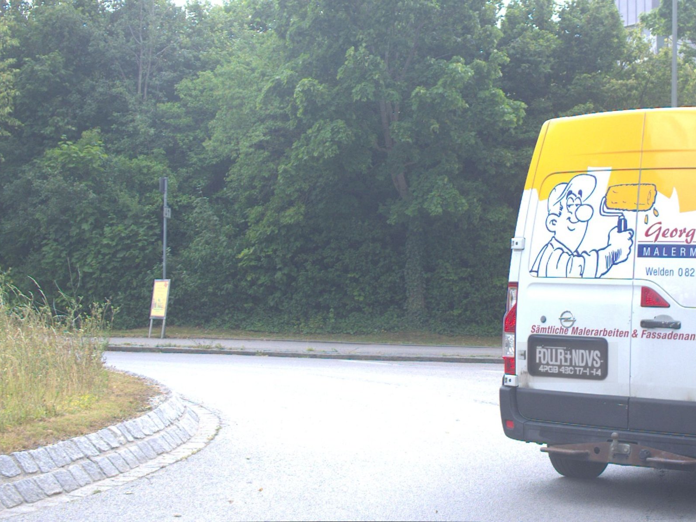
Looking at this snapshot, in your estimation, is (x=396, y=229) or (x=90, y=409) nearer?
(x=90, y=409)

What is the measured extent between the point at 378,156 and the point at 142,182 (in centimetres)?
706

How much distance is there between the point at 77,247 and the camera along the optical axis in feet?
111

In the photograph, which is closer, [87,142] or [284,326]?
[284,326]

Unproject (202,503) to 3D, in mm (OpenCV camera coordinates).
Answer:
(-871, 1439, 8920)

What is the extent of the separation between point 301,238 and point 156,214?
3.67m

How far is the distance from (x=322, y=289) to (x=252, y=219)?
241cm

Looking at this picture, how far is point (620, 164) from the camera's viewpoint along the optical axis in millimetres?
9085

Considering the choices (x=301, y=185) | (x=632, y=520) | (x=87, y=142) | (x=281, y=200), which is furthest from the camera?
(x=87, y=142)

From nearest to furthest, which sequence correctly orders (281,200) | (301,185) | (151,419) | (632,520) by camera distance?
(632,520), (151,419), (301,185), (281,200)

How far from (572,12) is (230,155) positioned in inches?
334

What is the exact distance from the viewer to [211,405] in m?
15.2

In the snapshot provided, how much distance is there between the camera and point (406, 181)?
31944 mm

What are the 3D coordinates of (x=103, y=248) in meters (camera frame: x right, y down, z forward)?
(-5.50, -0.28, 33.54)

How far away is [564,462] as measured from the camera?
8844 mm

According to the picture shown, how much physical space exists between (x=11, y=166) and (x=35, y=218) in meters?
6.12

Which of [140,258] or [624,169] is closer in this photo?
[624,169]

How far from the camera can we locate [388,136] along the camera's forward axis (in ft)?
97.9

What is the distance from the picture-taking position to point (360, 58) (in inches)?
1119

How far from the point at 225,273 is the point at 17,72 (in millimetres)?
7283

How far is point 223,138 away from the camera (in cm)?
3562

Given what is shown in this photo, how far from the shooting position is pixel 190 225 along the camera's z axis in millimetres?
34124

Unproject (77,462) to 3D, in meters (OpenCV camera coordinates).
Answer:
(-1.71, 1.26, 9.39)
